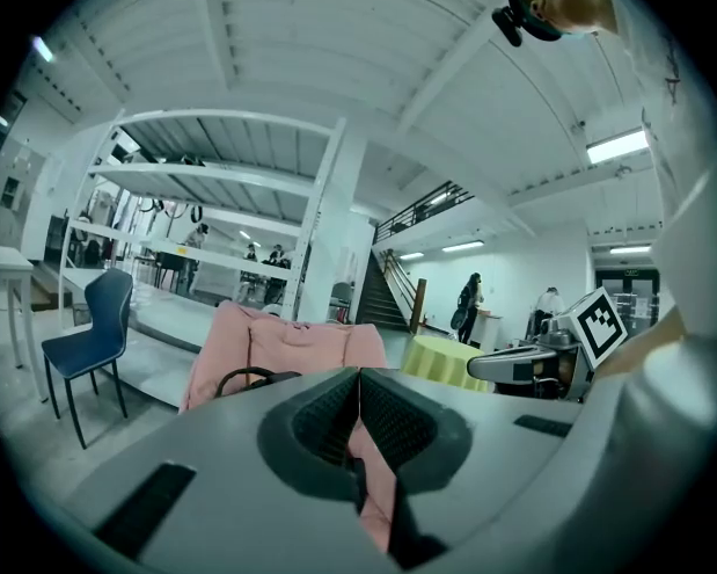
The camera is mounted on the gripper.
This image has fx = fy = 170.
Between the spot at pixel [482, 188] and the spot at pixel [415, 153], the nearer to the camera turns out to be the spot at pixel [415, 153].
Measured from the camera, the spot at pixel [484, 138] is 1.33 m away.
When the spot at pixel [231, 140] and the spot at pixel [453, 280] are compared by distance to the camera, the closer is the spot at pixel [231, 140].
